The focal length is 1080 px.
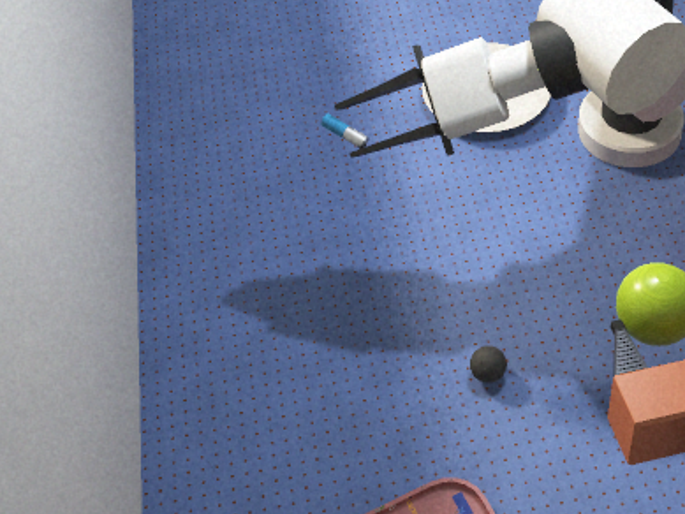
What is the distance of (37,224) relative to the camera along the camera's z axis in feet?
3.074

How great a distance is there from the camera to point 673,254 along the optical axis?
4.071ft

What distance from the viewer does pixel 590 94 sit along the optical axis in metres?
1.372

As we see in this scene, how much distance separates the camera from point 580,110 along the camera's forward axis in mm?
1361

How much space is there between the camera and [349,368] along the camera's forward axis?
1199mm

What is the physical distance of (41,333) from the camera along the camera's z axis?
2.926 ft

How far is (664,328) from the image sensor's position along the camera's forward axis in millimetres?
900

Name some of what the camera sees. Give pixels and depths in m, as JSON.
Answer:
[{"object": "ball", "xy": [488, 365], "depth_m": 1.136}]
